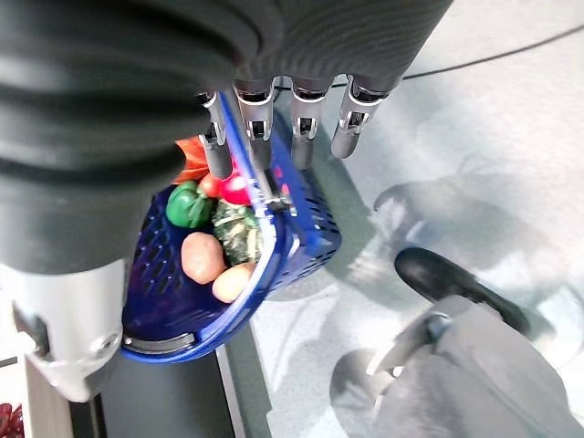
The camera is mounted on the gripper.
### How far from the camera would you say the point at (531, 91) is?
19.0 inches

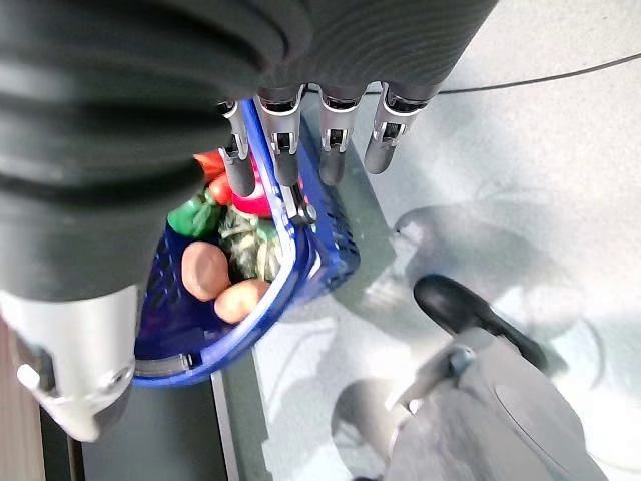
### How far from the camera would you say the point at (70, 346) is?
2.6 inches

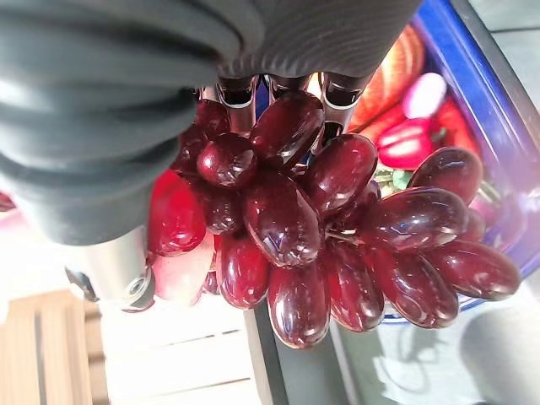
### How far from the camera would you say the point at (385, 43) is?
3.2 inches

